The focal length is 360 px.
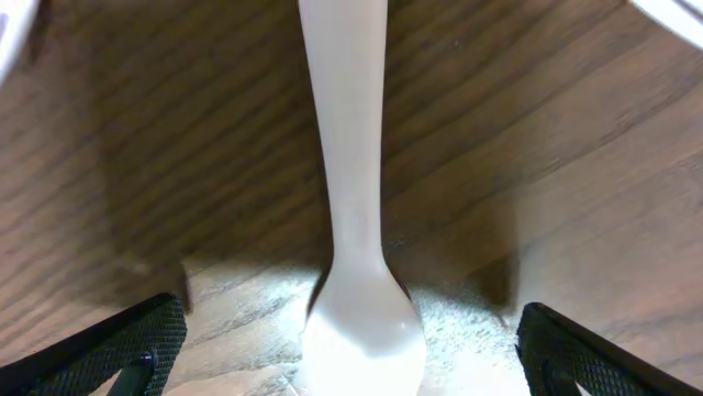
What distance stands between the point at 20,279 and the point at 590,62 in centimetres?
16.0

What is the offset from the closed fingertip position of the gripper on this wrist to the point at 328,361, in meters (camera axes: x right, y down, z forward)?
(-0.006, 0.014, 0.012)

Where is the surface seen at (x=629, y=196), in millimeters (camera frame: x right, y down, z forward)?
(74, 0, 93)

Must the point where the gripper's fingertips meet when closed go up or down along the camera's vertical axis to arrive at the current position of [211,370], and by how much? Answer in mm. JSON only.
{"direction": "down", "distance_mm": 18}

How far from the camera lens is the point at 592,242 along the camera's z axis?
0.316 feet

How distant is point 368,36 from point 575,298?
0.299 ft

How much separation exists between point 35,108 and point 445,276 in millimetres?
113

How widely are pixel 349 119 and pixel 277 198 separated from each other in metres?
0.028

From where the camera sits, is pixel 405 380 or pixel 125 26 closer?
pixel 125 26

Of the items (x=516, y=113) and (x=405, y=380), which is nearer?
(x=516, y=113)

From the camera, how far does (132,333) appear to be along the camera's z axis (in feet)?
0.253

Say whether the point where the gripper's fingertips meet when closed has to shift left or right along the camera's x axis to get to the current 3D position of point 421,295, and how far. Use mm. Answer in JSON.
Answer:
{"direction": "right", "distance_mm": 21}

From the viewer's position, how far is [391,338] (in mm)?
104

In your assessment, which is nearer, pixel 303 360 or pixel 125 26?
pixel 125 26

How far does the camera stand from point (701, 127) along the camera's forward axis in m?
0.088

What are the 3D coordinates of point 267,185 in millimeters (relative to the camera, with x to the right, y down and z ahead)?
(-21, -3, 92)

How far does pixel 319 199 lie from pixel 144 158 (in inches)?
1.79

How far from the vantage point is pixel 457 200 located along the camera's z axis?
9.3 cm

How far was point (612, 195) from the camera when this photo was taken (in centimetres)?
9.3

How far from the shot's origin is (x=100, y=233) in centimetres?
9.6

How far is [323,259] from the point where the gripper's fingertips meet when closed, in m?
0.019

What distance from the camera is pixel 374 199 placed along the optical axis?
0.300 ft

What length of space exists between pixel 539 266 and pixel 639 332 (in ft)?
0.128

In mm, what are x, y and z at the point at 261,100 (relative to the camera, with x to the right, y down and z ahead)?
(-21, -23, 86)

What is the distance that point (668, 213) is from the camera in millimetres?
94
